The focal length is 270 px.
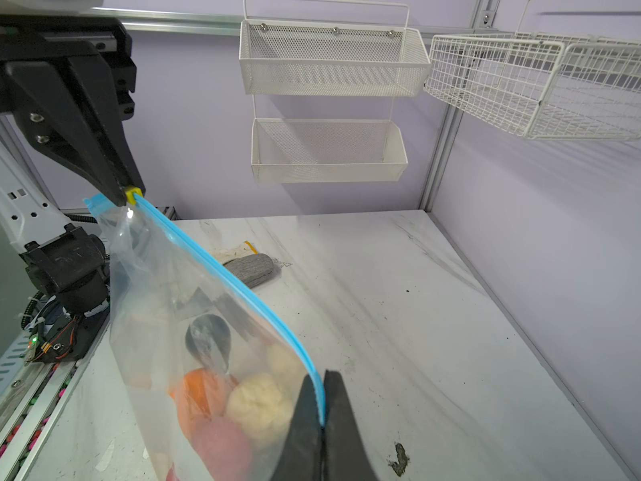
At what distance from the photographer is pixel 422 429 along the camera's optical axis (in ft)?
1.201

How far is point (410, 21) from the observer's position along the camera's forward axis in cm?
54.6

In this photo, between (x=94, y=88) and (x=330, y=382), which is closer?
(x=330, y=382)

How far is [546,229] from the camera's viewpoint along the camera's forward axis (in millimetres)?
459

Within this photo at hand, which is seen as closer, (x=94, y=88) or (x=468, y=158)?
(x=94, y=88)

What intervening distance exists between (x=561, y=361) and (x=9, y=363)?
857 millimetres

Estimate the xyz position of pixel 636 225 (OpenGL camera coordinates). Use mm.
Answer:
(397, 18, -339)

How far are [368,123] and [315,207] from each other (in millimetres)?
255

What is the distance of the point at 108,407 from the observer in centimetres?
36.8

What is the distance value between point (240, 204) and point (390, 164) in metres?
0.417

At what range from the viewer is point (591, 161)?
386 mm

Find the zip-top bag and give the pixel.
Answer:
(156, 292)

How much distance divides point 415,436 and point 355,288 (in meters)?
0.245

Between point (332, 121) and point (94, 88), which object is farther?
point (332, 121)

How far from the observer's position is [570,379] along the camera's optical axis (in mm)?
429

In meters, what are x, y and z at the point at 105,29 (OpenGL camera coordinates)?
(-0.144, 0.132, -0.176)

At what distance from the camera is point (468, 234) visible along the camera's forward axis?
652mm

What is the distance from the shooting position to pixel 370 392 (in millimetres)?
399
